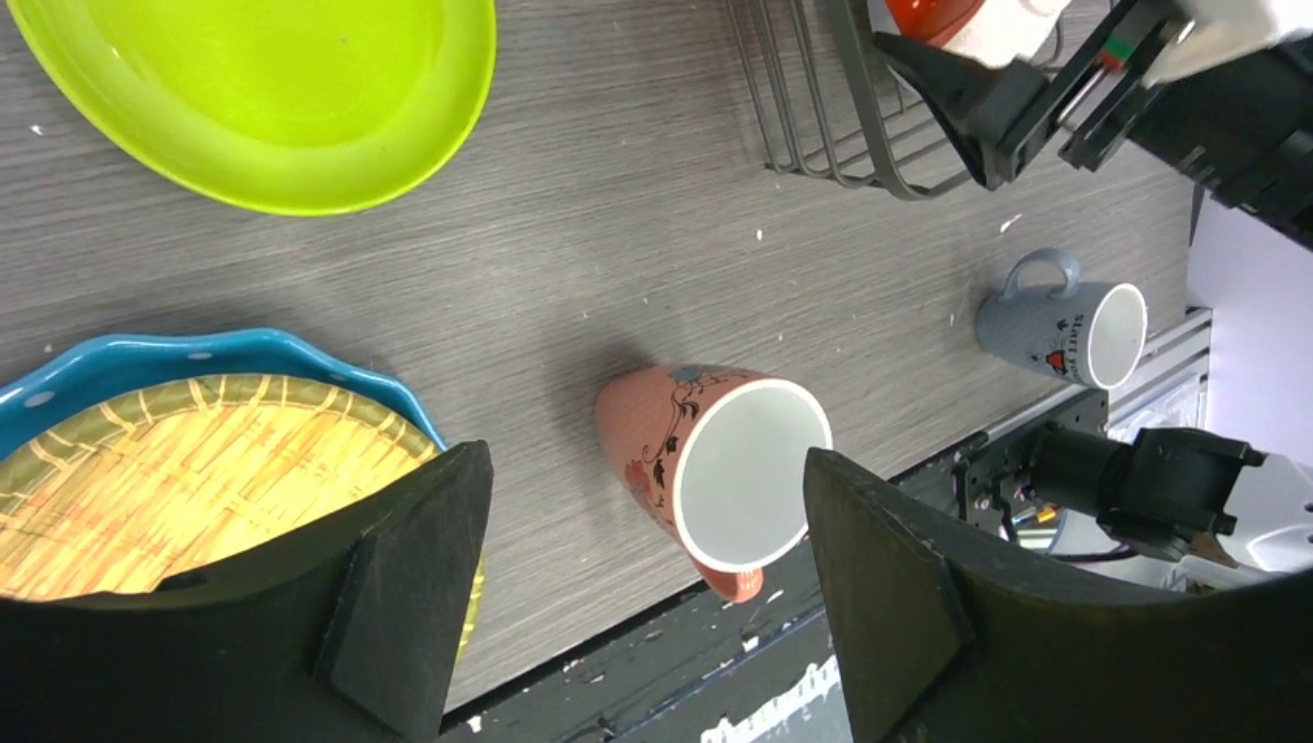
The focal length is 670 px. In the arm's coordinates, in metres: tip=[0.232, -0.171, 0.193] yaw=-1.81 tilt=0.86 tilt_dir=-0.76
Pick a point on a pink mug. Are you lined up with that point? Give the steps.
Pink mug: pixel (668, 421)
Where the gripper would land if lowered vertically: (447, 361)
Error right in the image ≈ 0.064 m
Error up in the image ≈ -0.018 m
Image right, in the arm's axes = (cos(yaw), sin(yaw)) = (cos(-1.81), sin(-1.81)) = (-0.237, -0.972)
Image up, in the arm's axes = (-sin(yaw), cos(yaw)) = (0.972, -0.237)
Move = error right * image right + error up * image up = 0.064 * (-0.237, -0.972) + (-0.018) * (0.972, -0.237) = (-0.033, -0.058) m
Goal = tip + move = (0.232, -0.171) + (-0.033, -0.058) = (0.199, -0.229) m
Length of the move = sqrt((-0.033)^2 + (-0.058)^2) = 0.067 m
Lined up (within 0.02 m)? 0.067 >= 0.02, so no
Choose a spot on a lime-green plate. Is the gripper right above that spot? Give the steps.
Lime-green plate: pixel (298, 104)
Where the gripper would land if lowered vertically: (447, 361)
Error right in the image ≈ -0.054 m
Error up in the image ≈ 0.103 m
Image right, in the arm's axes = (cos(yaw), sin(yaw)) = (cos(-1.81), sin(-1.81)) = (-0.237, -0.972)
Image up, in the arm's axes = (-sin(yaw), cos(yaw)) = (0.972, -0.237)
Move = error right * image right + error up * image up = -0.054 * (-0.237, -0.972) + 0.103 * (0.972, -0.237) = (0.113, 0.028) m
Goal = tip + move = (0.232, -0.171) + (0.113, 0.028) = (0.345, -0.143) m
Length of the move = sqrt(0.113^2 + 0.028^2) = 0.116 m
Lined up (within 0.02 m)? 0.116 >= 0.02, so no
